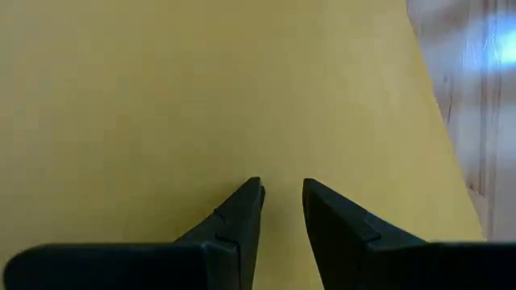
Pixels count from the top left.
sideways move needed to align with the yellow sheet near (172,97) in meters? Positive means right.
-0.043
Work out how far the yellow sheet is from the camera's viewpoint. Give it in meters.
0.098
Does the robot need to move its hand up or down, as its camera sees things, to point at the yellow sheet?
up
